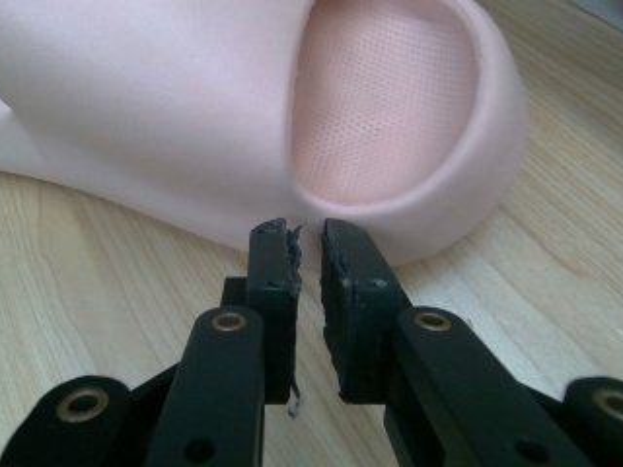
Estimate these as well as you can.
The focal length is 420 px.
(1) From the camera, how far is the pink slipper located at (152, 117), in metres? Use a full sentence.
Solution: In this image, the depth of the pink slipper located at (152, 117) is roughly 0.083 m.
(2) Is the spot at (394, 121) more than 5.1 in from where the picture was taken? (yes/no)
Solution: no
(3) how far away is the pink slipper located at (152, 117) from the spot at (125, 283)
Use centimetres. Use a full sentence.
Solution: The Euclidean distance from the spot at (125, 283) to the pink slipper located at (152, 117) measures 8.2 cm.
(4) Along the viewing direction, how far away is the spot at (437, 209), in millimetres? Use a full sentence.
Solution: In this image, the depth of the spot at (437, 209) is roughly 91 mm.
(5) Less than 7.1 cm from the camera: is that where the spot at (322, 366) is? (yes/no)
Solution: no
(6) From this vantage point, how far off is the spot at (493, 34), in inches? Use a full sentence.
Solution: The distance between the lens and the spot at (493, 34) is 3.8 in.
